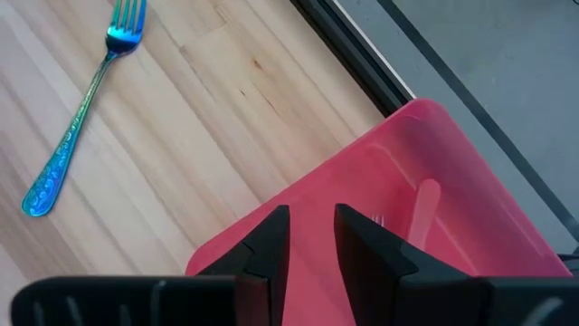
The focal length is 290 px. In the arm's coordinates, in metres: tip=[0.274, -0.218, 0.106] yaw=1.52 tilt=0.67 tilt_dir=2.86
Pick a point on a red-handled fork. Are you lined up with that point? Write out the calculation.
Red-handled fork: at (418, 213)
Spot straight below the gripper: (273, 233)
Offset right in the picture ~ 0.110 m
Offset up in the picture ~ 0.016 m
Picture right, in the arm's axes = (cos(yaw), sin(yaw)) = (cos(1.52), sin(1.52)) = (0.051, 0.999)
Picture up, in the arm's axes = (-sin(yaw), cos(yaw)) = (-0.999, 0.051)
Move = offset right * picture right + offset up * picture up = 0.110 * (0.051, 0.999) + 0.016 * (-0.999, 0.051) = (-0.010, 0.111) m
New position = tip + move = (0.274, -0.218) + (-0.010, 0.111) = (0.264, -0.107) m
Length of the move = sqrt((-0.010)**2 + 0.111**2) = 0.111 m
Lined up (within 0.02 m)? 0.111 >= 0.02, so no
